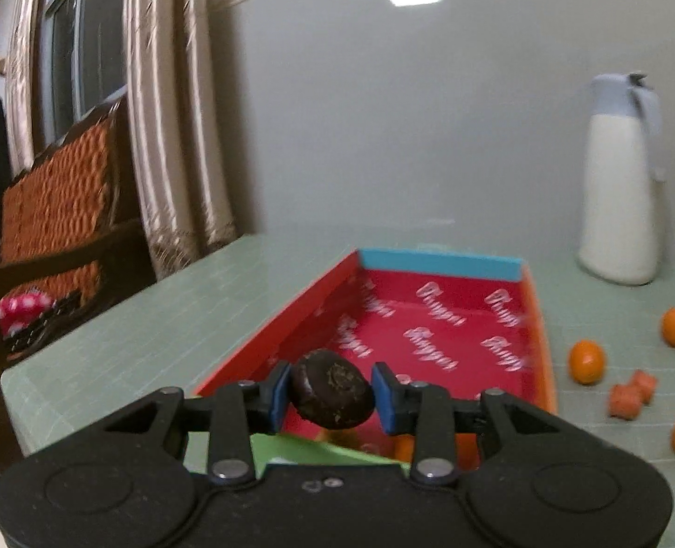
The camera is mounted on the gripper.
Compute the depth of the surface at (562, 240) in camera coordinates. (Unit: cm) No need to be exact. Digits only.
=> 48
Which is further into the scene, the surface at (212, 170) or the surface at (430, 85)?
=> surface at (212, 170)
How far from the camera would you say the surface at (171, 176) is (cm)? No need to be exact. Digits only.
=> 60
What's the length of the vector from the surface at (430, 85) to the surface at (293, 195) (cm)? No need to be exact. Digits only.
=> 33
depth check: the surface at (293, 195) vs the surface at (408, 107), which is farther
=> surface at (293, 195)
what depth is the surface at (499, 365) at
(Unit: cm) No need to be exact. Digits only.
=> 24
